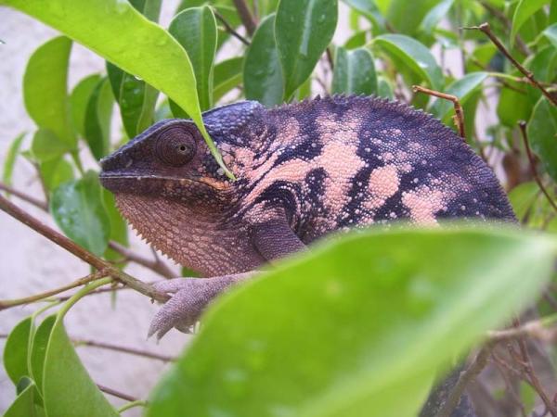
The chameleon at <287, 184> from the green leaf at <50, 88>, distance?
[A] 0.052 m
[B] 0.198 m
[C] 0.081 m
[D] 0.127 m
C
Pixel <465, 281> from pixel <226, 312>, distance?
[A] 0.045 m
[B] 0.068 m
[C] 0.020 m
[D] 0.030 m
D
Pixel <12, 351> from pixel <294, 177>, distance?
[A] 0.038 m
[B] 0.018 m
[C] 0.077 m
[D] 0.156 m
C
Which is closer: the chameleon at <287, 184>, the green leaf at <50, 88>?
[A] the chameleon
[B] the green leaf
A
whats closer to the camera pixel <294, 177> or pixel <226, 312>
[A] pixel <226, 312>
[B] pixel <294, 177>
A
